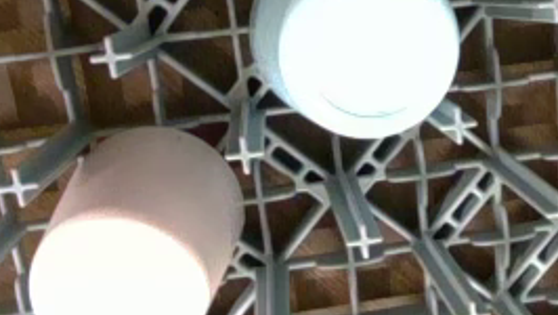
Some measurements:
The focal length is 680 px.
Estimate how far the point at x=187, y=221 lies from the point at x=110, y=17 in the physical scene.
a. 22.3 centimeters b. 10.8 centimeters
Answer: b. 10.8 centimeters
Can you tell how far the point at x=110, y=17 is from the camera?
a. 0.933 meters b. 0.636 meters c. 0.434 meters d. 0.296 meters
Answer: d. 0.296 meters
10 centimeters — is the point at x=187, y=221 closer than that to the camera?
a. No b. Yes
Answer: a. No
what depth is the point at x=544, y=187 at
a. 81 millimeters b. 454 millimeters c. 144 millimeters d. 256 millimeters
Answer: d. 256 millimeters
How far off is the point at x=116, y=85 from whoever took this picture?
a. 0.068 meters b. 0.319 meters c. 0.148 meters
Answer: b. 0.319 meters
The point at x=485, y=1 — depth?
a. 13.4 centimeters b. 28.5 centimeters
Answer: b. 28.5 centimeters
